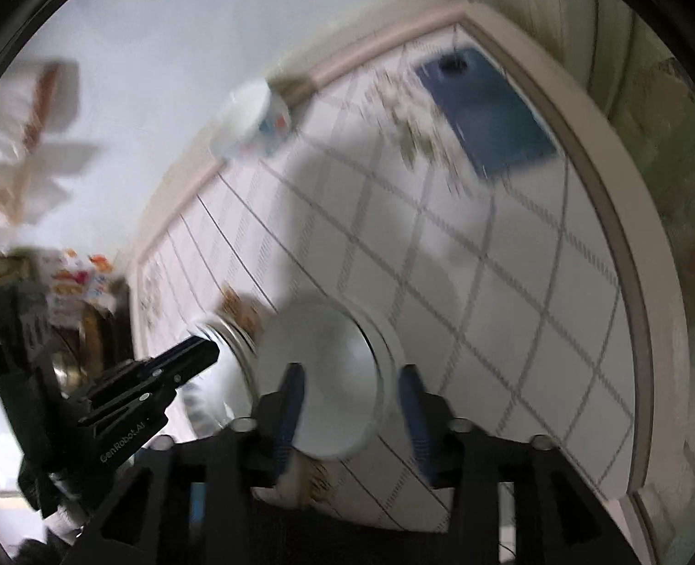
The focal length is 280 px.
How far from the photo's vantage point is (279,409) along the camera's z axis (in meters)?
0.084

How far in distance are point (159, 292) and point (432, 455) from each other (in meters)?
0.592

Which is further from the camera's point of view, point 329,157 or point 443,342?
point 329,157

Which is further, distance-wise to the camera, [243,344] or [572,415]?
[243,344]

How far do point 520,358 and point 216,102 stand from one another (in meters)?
0.471

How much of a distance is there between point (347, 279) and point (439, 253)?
84mm

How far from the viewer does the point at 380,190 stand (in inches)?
9.48

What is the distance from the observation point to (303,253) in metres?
0.282

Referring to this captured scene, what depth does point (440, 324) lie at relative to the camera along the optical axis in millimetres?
204

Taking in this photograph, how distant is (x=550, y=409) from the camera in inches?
5.90

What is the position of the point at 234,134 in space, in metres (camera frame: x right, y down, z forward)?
(-0.144, -0.190, 0.308)

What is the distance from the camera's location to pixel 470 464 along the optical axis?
57mm

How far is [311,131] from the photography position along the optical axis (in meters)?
0.295

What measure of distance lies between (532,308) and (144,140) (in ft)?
1.776

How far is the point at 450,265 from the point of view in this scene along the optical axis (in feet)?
0.669

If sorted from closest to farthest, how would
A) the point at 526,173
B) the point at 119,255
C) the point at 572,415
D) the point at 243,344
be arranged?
the point at 572,415 < the point at 526,173 < the point at 243,344 < the point at 119,255

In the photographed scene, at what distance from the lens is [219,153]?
0.295m

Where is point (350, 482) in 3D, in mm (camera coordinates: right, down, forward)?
(2, 196, 230)

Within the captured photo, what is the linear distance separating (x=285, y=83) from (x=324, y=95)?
81mm

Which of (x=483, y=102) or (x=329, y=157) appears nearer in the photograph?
(x=483, y=102)

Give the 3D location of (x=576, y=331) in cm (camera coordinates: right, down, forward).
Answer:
(15.9, 3.1, 14.8)

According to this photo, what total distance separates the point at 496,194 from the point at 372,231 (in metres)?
0.108

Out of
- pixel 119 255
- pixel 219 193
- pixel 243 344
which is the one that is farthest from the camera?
pixel 119 255
